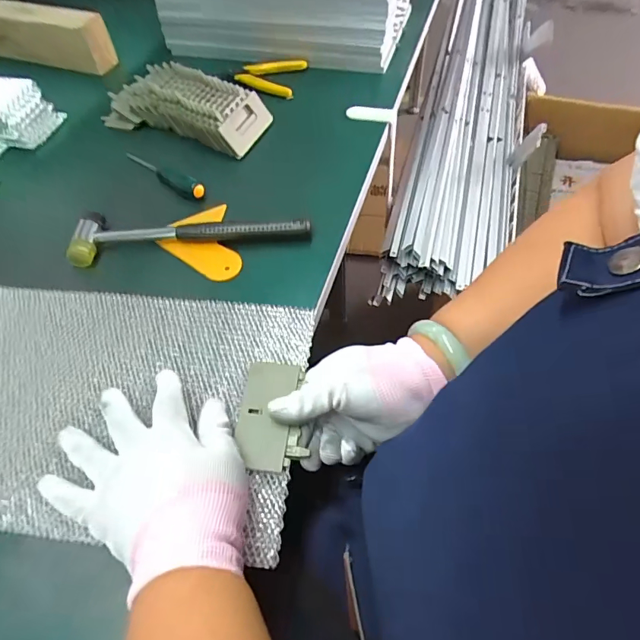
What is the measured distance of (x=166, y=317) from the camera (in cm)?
39.3

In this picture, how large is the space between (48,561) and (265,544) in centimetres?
14.3

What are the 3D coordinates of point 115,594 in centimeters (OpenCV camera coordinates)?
(-12.6, 17.0, 27.0)

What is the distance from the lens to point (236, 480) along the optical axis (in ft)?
0.91

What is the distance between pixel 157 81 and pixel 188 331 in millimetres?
360

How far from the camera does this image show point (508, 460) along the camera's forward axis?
19.8cm

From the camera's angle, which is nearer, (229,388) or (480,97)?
(229,388)

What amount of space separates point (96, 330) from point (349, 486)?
25.7 cm

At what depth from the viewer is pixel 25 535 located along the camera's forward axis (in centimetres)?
29.5

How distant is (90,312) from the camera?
39.6cm

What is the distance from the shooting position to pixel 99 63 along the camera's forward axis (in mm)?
642

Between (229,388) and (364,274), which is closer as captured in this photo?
(229,388)

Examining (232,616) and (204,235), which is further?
(204,235)

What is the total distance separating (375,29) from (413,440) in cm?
52.9

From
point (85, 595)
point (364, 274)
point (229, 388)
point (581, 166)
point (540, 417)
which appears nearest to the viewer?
point (540, 417)

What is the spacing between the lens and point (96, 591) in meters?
0.27

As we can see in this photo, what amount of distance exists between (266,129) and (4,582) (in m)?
0.51

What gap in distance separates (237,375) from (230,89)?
376 millimetres

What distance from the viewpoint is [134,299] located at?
1.314ft

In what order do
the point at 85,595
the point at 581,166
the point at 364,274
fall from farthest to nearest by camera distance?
the point at 364,274 → the point at 581,166 → the point at 85,595

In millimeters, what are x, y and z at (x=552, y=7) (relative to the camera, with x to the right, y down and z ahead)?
(1097, -1474, 2057)

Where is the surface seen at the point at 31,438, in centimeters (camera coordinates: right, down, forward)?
(-22.2, 9.2, 33.6)

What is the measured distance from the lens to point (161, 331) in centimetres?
38.6
